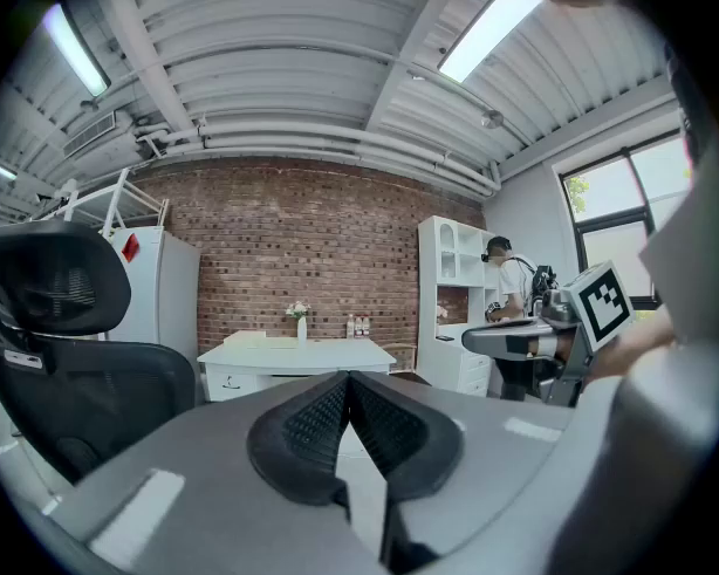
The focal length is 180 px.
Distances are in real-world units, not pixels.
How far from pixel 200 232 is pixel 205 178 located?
60.9 centimetres

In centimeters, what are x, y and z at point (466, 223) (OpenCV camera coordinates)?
(145.4, -86.8, 212.3)

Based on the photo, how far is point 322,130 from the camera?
1188 mm

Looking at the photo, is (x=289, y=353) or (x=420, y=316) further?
(x=420, y=316)

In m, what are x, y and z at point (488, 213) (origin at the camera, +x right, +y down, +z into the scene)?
(1.863, -1.052, 2.124)

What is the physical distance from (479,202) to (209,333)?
146.16 inches

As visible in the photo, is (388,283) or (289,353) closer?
(289,353)

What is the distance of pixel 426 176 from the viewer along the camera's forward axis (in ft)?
5.865

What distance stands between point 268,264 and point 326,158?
125.2cm

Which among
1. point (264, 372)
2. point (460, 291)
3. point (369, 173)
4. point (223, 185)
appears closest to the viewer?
point (264, 372)

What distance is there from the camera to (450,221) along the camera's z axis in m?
1.612

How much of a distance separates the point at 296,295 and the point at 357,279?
582mm

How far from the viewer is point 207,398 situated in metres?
1.174

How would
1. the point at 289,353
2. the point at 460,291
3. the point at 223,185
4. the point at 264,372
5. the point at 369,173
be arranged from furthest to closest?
the point at 460,291 > the point at 369,173 > the point at 223,185 > the point at 289,353 > the point at 264,372

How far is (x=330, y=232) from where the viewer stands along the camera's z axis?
5.280 ft

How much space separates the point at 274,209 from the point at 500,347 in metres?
1.800

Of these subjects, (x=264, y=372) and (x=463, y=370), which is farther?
(x=463, y=370)

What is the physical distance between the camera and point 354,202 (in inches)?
66.51

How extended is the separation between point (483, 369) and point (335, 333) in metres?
1.339

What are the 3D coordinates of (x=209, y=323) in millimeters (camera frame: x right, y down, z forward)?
(-1342, 329, 1263)

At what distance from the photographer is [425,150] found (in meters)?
1.439

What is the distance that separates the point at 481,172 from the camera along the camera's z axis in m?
1.948

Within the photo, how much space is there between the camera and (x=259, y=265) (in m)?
1.418
